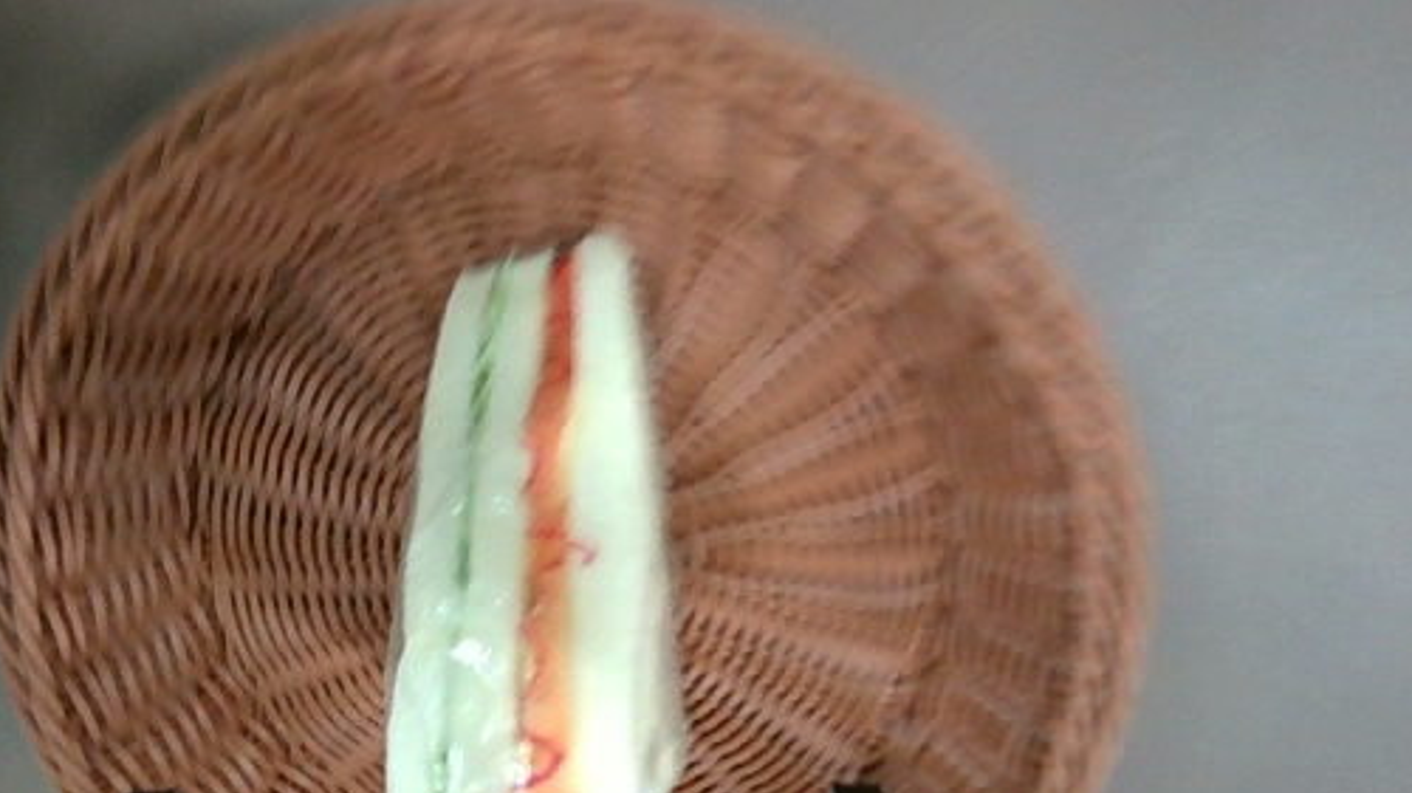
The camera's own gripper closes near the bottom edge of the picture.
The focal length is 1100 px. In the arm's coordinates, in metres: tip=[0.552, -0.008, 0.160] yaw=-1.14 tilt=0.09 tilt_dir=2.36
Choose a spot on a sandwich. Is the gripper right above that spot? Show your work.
Sandwich: at (537, 568)
Where the gripper would land: (624, 624)
Offset right in the image ~ -0.019 m
Offset up in the image ~ 0.011 m
Image right, in the arm's axes = (cos(yaw), sin(yaw)) = (cos(-1.14), sin(-1.14)) = (0.418, -0.909)
Image up, in the arm's axes = (-sin(yaw), cos(yaw)) = (0.909, 0.418)
Move = offset right * image right + offset up * image up = -0.019 * (0.418, -0.909) + 0.011 * (0.909, 0.418) = (0.002, 0.022) m
Target = tip + move = (0.552, -0.008) + (0.002, 0.022) = (0.554, 0.014) m
Distance to move = sqrt(0.002**2 + 0.022**2) = 0.022 m
Lined up (within 0.02 m)? 0.022 >= 0.02, so no
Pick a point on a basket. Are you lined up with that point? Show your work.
Basket: at (876, 483)
Where the gripper would land: (624, 624)
Offset right in the image ~ 0.061 m
Offset up in the image ~ 0.013 m
Image right, in the arm's axes = (cos(yaw), sin(yaw)) = (cos(-1.14), sin(-1.14)) = (0.418, -0.909)
Image up, in the arm's axes = (-sin(yaw), cos(yaw)) = (0.909, 0.418)
Move = offset right * image right + offset up * image up = 0.061 * (0.418, -0.909) + 0.013 * (0.909, 0.418) = (0.037, -0.050) m
Target = tip + move = (0.552, -0.008) + (0.037, -0.050) = (0.589, -0.058) m
Distance to move = sqrt(0.037**2 + (-0.050)**2) = 0.062 m
Lined up (within 0.02 m)? 0.062 >= 0.02, so no
